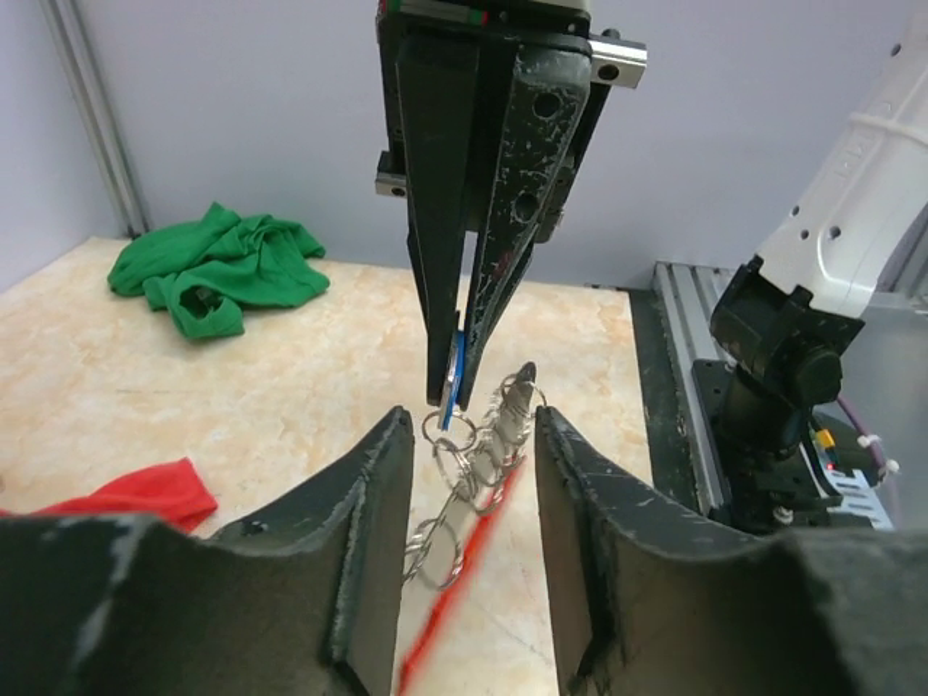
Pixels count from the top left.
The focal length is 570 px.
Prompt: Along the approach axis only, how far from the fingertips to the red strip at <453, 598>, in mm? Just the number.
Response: 28

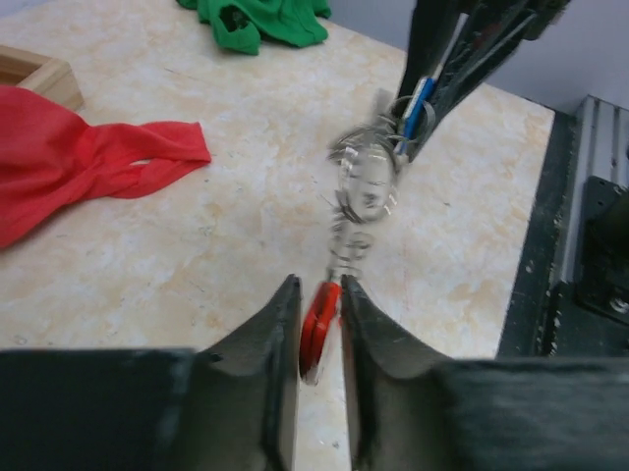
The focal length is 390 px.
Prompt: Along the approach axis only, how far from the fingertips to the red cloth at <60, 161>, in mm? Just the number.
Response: 169

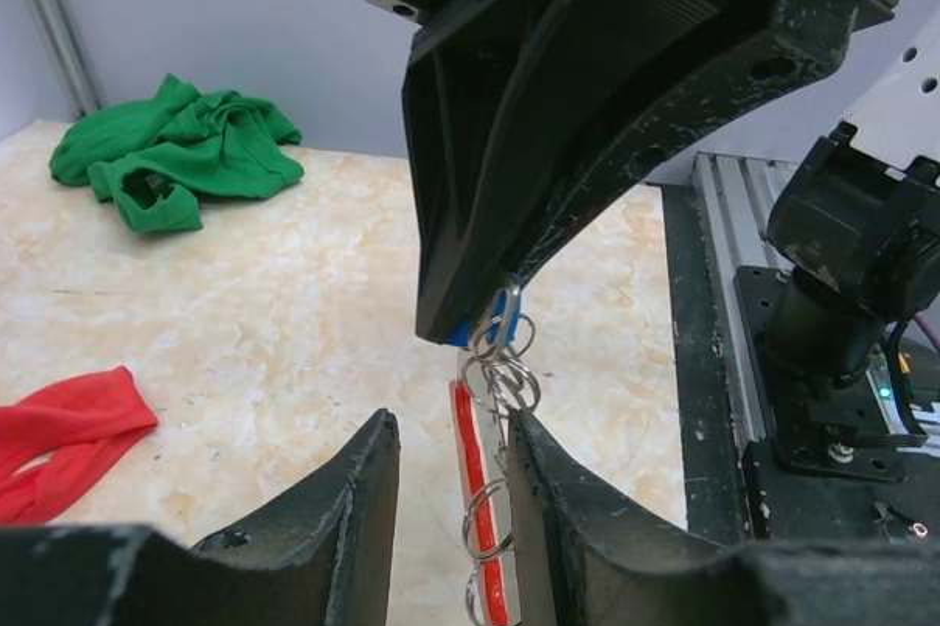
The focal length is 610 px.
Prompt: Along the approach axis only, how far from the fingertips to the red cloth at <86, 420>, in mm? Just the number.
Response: 106

